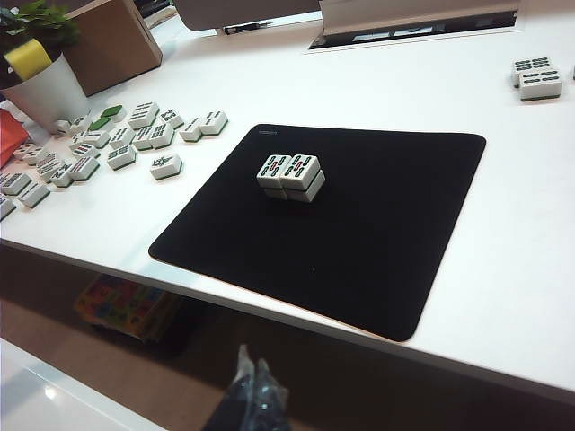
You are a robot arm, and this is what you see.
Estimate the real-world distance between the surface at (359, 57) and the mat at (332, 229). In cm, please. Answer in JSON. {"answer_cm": 41.4}
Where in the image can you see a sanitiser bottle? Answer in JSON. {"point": null}
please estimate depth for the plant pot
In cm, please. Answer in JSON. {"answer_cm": 88.9}
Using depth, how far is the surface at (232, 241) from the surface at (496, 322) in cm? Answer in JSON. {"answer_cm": 30.3}
